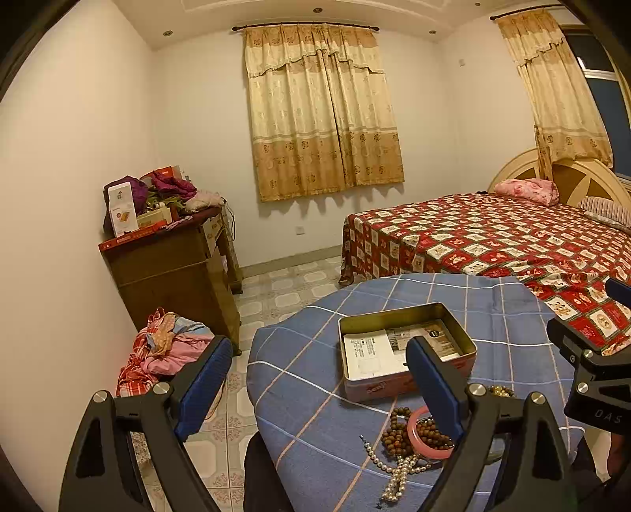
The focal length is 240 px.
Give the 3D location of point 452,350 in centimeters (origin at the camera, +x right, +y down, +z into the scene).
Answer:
(22.7, 13.4, 35.1)

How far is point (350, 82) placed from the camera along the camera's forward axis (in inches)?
75.05

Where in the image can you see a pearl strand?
(398, 473)

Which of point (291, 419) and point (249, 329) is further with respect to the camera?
point (249, 329)

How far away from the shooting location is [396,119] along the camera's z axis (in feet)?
7.20

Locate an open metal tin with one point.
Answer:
[406, 351]

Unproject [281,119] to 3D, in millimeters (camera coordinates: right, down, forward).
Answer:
(-338, -1410, 1922)

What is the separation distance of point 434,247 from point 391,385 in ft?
2.16

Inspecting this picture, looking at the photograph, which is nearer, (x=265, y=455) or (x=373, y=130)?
(x=265, y=455)

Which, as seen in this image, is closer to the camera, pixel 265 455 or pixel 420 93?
pixel 265 455

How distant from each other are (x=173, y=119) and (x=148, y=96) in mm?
406

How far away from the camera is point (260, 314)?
1.74 metres

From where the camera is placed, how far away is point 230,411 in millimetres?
949

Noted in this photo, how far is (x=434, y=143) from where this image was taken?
2.38 metres

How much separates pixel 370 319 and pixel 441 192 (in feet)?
9.32

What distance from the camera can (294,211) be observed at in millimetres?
2340

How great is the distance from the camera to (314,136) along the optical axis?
6.708 feet

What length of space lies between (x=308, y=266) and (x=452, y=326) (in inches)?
83.11

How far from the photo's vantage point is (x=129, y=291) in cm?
102.9

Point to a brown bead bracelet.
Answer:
[398,433]
